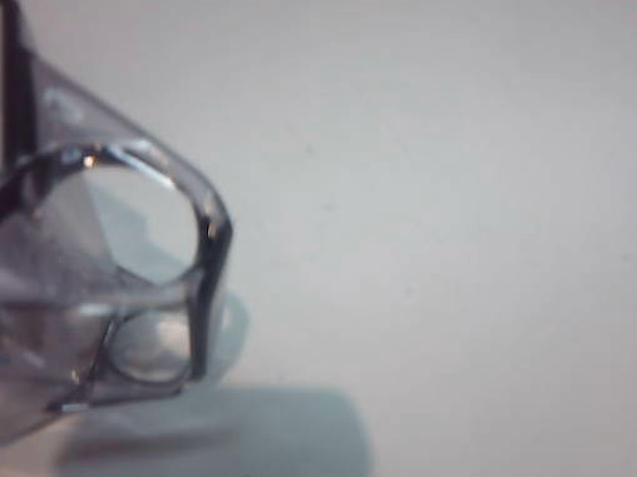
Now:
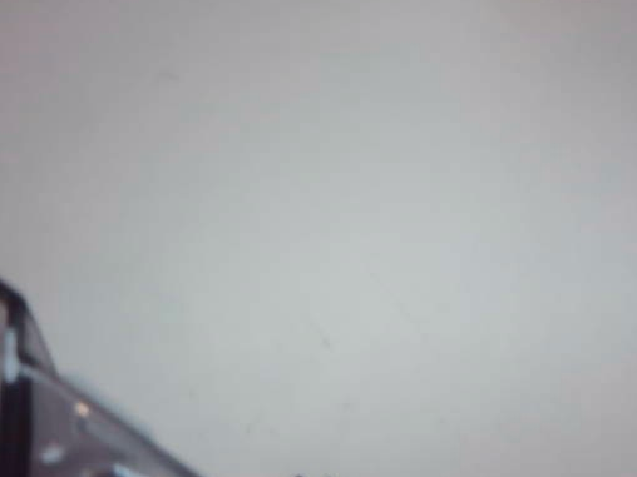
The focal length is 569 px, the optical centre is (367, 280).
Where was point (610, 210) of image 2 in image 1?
[600, 49]
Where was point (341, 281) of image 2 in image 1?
[326, 102]
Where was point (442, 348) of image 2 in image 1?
[423, 172]
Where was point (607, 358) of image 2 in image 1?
[580, 189]
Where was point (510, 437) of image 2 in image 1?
[482, 254]
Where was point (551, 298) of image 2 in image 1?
[533, 131]
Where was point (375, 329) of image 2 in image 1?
[359, 151]
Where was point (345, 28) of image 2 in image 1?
out of view
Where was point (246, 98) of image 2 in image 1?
out of view
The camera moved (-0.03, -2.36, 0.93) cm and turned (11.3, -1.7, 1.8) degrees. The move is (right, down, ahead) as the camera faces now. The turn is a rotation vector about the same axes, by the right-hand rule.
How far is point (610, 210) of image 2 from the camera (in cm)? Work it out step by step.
Match in image 1: (600, 49)
Lens distortion: small
Corrected for the turn = (600, 49) rotated by (-11.3, 1.7, -1.8) degrees = (600, 163)
Parallax in y = 163 - 210 = -47 px
Pixels from centre = 163 - 280 = -117 px
Depth = (focal length * move down - pixels from centre * move ahead) / parallax = (569 * (-2.36) - (-117) * 0.93) / (-47) = (-1342.84 - (-108.81)) / (-47) = -1234.03 / (-47) = 26.3 cm
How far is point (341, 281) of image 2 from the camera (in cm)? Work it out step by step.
Match in image 1: (326, 102)
Lens distortion: small
Corrected for the turn = (326, 102) rotated by (-11.3, 1.7, -1.8) degrees = (341, 221)
Parallax in y = 221 - 281 = -60 px
Pixels from centre = 221 - 280 = -59 px
Depth = (focal length * move down - pixels from centre * move ahead) / parallax = (569 * (-2.36) - (-59) * 0.93) / (-60) = (-1342.84 - (-54.87)) / (-60) = -1287.97 / (-60) = 21.5 cm
